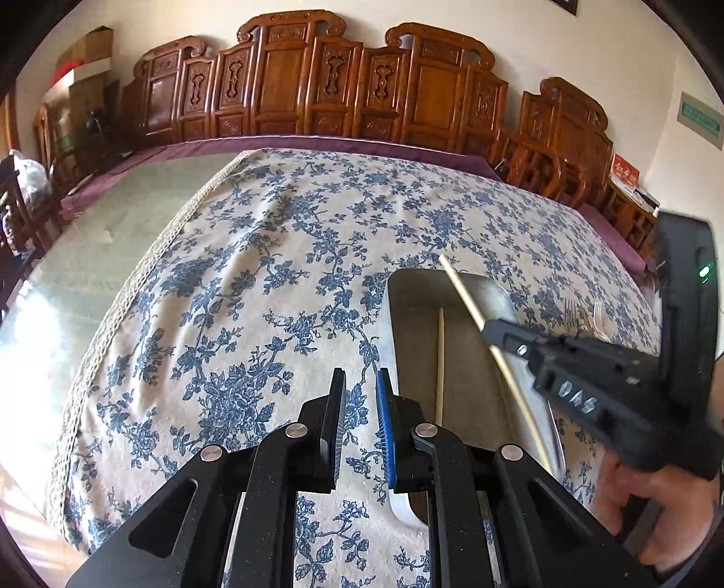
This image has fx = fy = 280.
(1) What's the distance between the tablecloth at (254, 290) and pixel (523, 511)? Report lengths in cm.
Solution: 28.9 centimeters
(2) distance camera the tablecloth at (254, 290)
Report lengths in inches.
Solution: 11.0 inches
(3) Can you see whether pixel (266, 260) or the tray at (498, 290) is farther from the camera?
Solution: pixel (266, 260)
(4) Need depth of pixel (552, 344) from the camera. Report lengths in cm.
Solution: 13.5 centimeters
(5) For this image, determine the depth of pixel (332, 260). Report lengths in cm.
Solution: 32.5 centimeters
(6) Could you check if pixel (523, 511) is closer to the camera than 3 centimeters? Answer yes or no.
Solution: no
